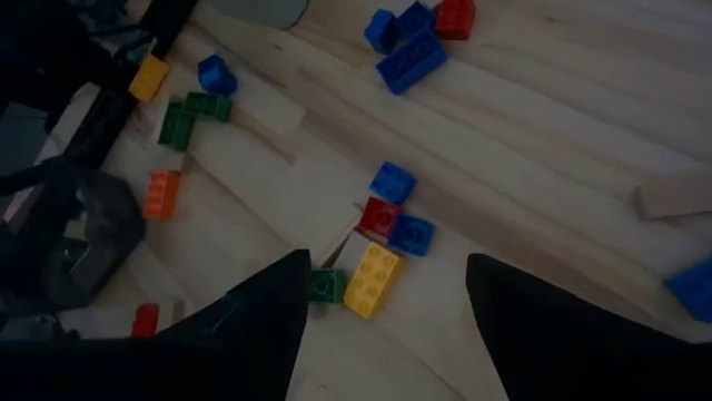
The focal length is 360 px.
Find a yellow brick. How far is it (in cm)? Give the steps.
Pixel: (372, 282)
Endpoints: (356, 311), (388, 251)
Apparent size = sqrt((388 - 356)^2 + (311 - 251)^2) = 68 px
Physical size: about 6.3 cm
Distance = focal length * physical size / apparent size = 360 * 6.3 / 68 = 33.4 cm
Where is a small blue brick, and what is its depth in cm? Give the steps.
Pixel: (394, 183)
Endpoints: (377, 174), (408, 193)
Apparent size = sqrt((408 - 377)^2 + (193 - 174)^2) = 36 px
Physical size: about 3.5 cm
Distance = focal length * physical size / apparent size = 360 * 3.5 / 36 = 35.0 cm
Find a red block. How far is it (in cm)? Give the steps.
Pixel: (458, 29)
Endpoints: (437, 20), (473, 20)
Apparent size = 473 - 437 = 36 px
Physical size: about 3.4 cm
Distance = focal length * physical size / apparent size = 360 * 3.4 / 36 = 34.0 cm
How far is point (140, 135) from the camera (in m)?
0.55
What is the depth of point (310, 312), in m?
0.37
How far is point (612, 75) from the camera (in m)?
0.30
